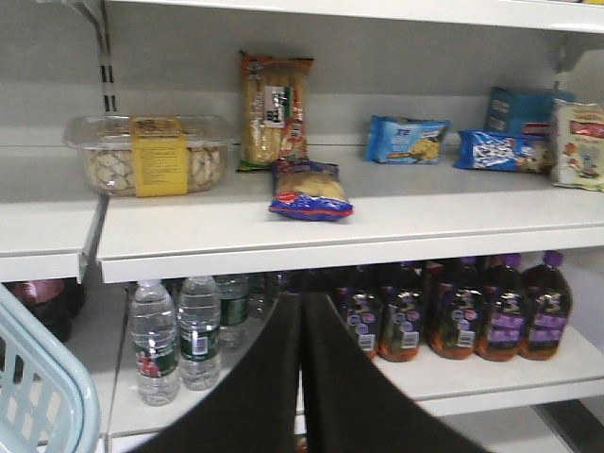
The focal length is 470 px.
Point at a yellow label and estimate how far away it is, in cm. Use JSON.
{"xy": [160, 153], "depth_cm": 65.2}
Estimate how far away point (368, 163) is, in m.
0.89
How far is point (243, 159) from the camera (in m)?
0.82
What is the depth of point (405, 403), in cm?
7.1
